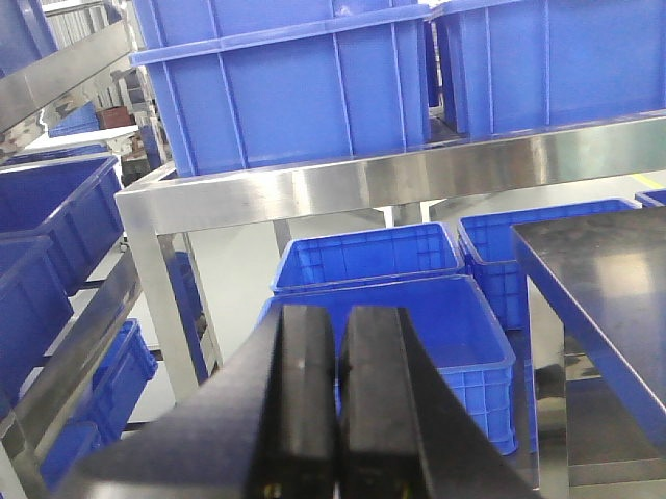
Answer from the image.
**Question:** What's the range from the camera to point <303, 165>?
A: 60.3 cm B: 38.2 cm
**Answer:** A

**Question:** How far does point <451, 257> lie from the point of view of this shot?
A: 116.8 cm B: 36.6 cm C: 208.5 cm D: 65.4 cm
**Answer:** A

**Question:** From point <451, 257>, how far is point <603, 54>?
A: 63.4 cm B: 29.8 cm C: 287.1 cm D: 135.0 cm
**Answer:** A

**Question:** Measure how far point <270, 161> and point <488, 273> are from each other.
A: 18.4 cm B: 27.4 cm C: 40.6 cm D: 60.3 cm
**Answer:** D

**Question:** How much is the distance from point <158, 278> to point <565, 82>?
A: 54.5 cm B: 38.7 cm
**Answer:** A

